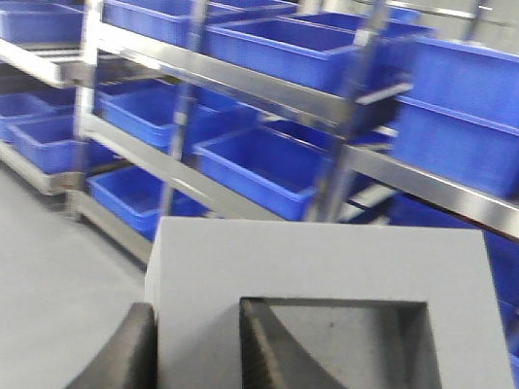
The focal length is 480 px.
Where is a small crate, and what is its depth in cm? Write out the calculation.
Location: (467, 150)
Edges: (450, 178), (467, 115)
Apparent size = √((467 − 450)² + (178 − 115)²) = 65 px
Physical size ≈ 15.7 cm
Depth = focal length × physical size / apparent size = 480 × 15.7 / 65 = 115.9 cm
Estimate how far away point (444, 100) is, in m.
1.188
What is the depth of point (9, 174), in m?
2.878
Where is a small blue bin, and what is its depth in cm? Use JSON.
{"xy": [31, 107], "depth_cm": 300.3}
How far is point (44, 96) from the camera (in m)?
3.069
